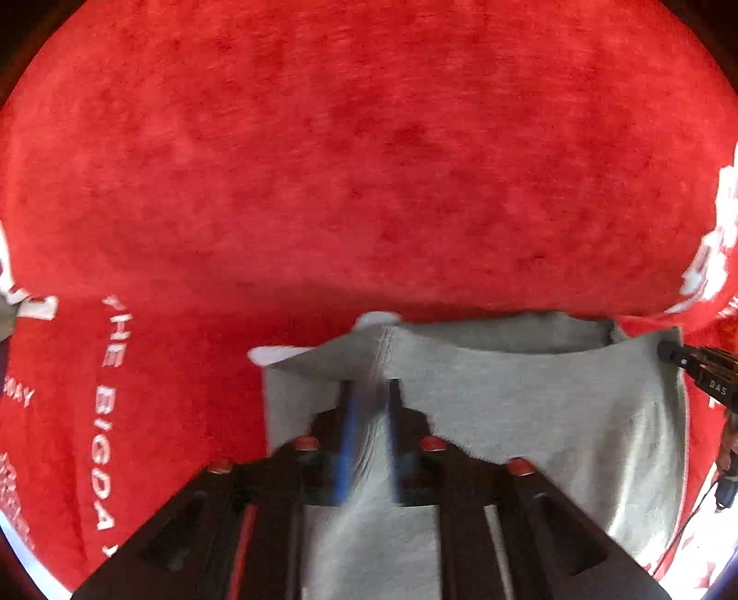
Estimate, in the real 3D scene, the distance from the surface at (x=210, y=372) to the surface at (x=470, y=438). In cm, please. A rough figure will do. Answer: They're about 18 cm apart.
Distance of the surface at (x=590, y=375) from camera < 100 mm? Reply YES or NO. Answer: NO.
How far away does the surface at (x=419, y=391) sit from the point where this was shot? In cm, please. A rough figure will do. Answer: Estimated at 16 cm.
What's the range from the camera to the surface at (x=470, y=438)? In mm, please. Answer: Its depth is about 158 mm.
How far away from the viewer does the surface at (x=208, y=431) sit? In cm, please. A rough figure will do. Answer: Approximately 17 cm.
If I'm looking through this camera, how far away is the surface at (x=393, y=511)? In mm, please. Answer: 139 mm, roughly.
